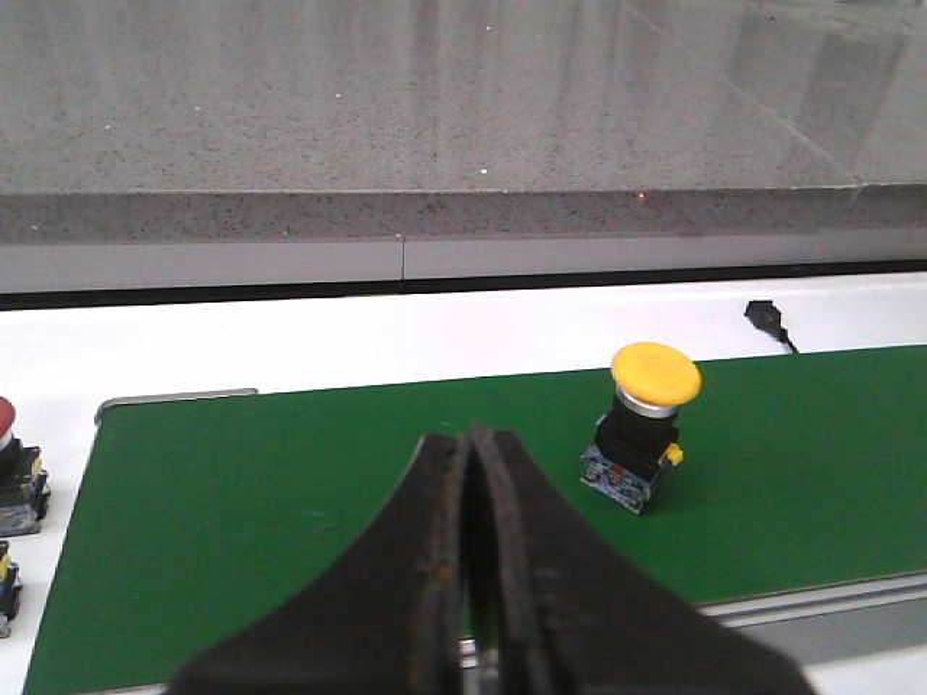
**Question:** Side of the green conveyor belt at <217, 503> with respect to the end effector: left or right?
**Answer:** I'm going with left.

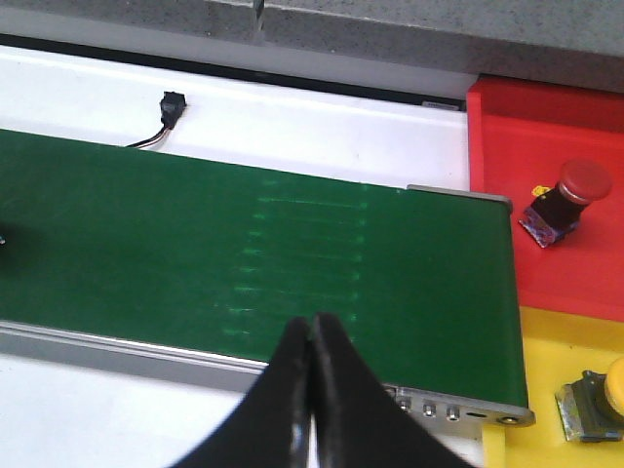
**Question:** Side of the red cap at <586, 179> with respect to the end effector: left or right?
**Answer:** I'm going with right.

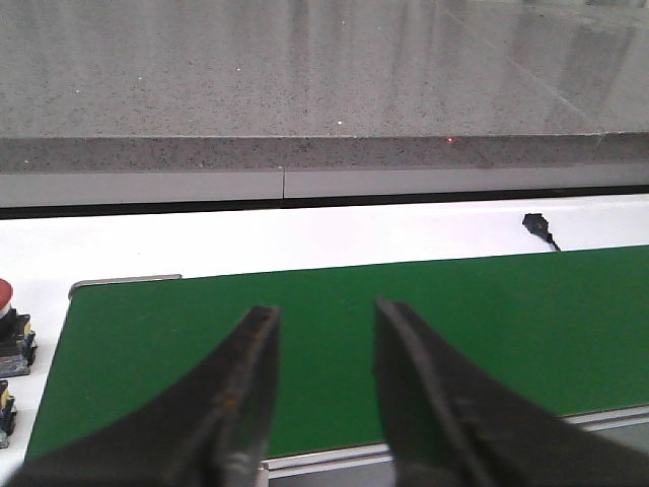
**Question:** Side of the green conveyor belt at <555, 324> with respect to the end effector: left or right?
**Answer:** I'm going with right.

